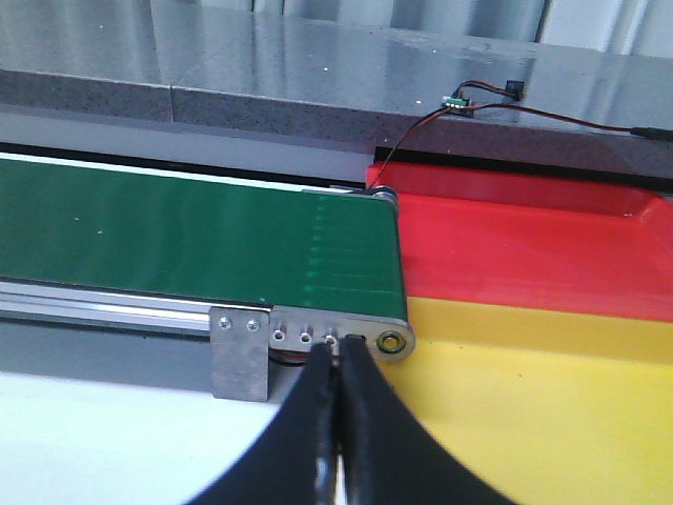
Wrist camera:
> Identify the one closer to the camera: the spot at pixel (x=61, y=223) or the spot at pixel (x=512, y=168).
the spot at pixel (x=61, y=223)
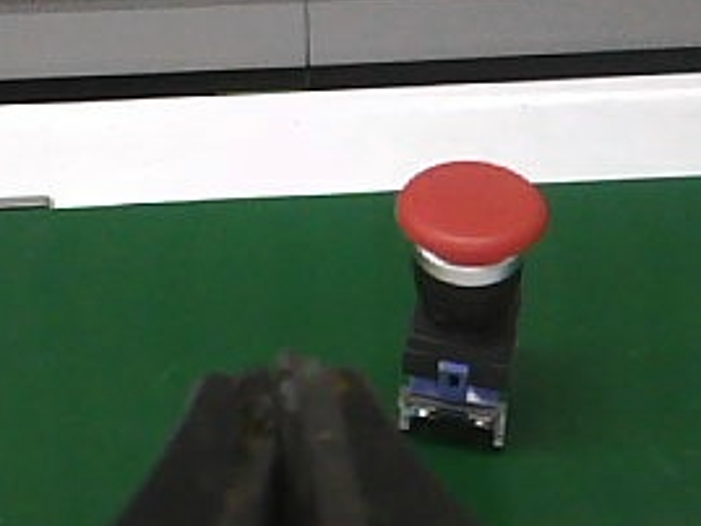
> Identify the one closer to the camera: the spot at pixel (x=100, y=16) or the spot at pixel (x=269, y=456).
the spot at pixel (x=269, y=456)
